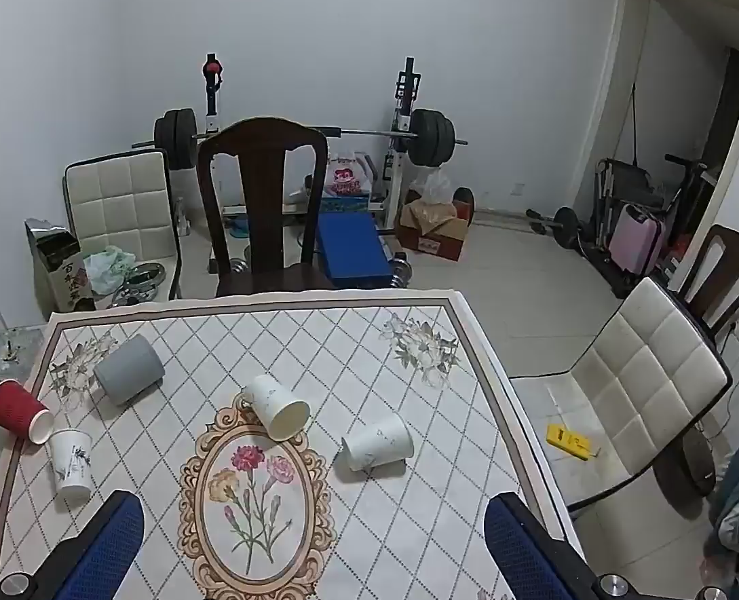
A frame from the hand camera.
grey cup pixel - column 128, row 368
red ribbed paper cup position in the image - column 20, row 411
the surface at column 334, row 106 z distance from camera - 2223 mm
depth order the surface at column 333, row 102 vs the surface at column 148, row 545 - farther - the surface at column 333, row 102
